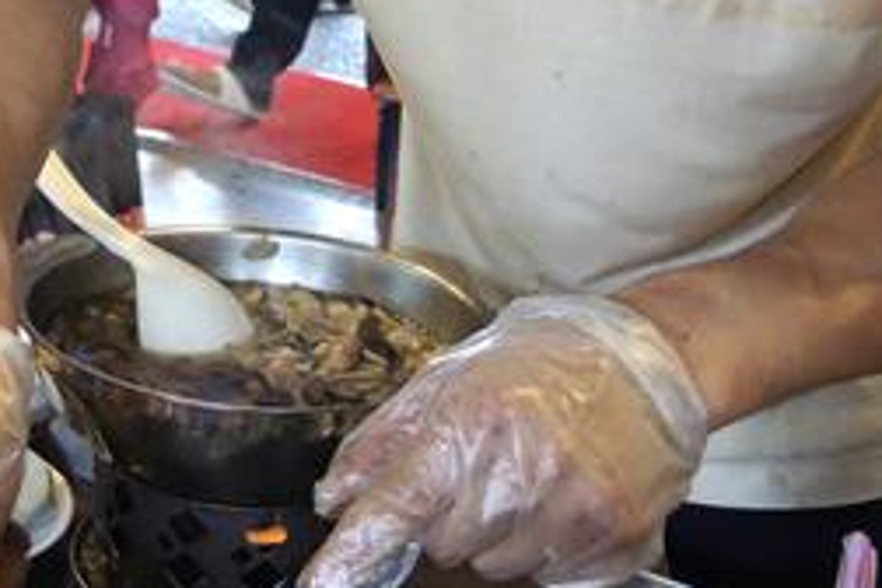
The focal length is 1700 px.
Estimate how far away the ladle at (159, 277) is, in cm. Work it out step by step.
Opposite edges: (37, 178), (246, 344)
True span ≈ 13.5 cm
Span in pixels = √((246 - 37)² + (344 - 178)²) = 267 px
Depth = focal length · true span / span in pixels = 1700 · 13.5 / 267 = 86.0 cm
